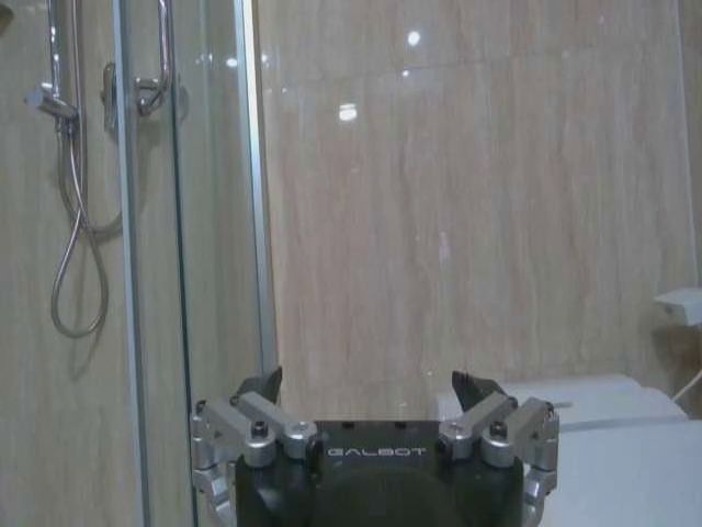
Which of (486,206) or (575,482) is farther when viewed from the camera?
(486,206)

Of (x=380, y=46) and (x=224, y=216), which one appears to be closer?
(x=224, y=216)

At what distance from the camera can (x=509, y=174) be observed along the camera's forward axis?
0.88m

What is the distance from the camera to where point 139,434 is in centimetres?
38.4

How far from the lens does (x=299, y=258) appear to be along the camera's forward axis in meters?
0.85

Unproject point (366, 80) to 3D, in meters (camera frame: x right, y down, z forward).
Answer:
(0.037, -0.344, 0.893)

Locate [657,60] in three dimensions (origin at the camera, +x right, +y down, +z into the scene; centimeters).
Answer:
(76.2, -37.9, 88.4)

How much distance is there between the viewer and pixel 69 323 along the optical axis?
84.0 cm

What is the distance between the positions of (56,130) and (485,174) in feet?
3.39

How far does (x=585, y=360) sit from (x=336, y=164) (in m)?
0.70

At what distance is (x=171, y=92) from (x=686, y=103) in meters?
1.15

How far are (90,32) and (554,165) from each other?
117.2 cm

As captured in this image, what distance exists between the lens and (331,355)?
82.7cm

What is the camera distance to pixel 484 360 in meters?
0.84

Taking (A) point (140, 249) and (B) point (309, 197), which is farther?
(B) point (309, 197)

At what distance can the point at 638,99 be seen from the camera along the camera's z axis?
0.88m

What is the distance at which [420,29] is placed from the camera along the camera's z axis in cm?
89.9

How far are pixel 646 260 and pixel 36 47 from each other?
5.100 ft

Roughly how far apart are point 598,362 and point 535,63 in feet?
1.89

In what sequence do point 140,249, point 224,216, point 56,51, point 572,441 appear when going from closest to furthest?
point 140,249, point 572,441, point 224,216, point 56,51

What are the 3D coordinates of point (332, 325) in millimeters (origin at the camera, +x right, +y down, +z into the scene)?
(-44, 105, 834)

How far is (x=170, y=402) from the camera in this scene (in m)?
0.43

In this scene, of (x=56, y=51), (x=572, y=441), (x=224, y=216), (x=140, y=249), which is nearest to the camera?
(x=140, y=249)
